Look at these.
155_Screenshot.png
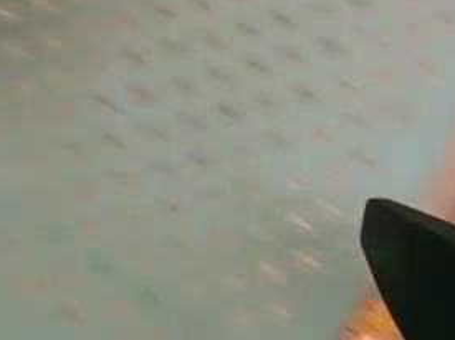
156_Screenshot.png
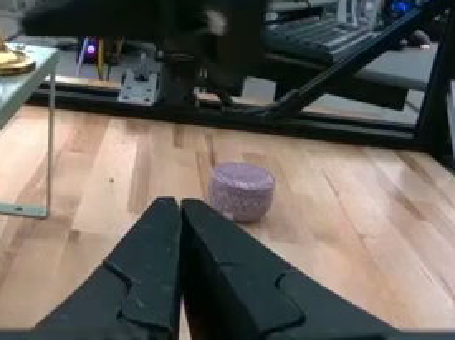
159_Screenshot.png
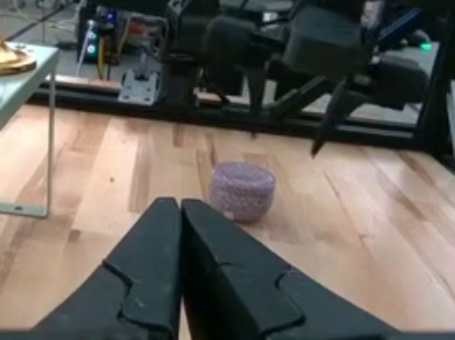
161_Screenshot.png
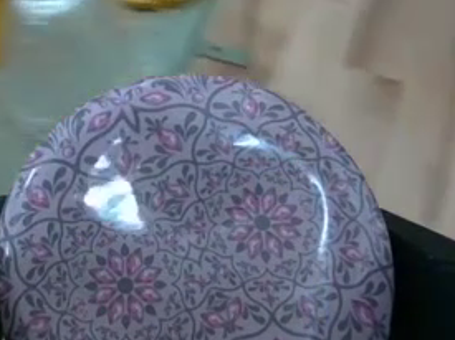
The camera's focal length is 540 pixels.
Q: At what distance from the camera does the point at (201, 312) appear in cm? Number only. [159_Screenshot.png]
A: 8.9
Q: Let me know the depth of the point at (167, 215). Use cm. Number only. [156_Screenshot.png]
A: 9.7
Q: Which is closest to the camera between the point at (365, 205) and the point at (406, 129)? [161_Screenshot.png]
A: point at (365, 205)
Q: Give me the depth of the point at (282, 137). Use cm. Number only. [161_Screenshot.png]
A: 8.7
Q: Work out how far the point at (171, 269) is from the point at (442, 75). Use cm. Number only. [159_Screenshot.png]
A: 73.8
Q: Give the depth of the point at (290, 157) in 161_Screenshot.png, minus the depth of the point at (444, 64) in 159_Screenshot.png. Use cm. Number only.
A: -65.3
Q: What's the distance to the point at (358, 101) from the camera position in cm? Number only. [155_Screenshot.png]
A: 16.2
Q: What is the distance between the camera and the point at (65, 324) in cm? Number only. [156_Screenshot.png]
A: 5.8
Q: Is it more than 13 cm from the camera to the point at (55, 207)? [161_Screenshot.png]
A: No.
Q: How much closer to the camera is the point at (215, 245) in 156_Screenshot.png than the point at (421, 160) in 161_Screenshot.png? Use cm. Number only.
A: 30.9
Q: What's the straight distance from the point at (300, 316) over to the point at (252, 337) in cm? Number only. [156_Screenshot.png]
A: 0.6
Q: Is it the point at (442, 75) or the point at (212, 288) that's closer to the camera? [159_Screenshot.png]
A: point at (212, 288)
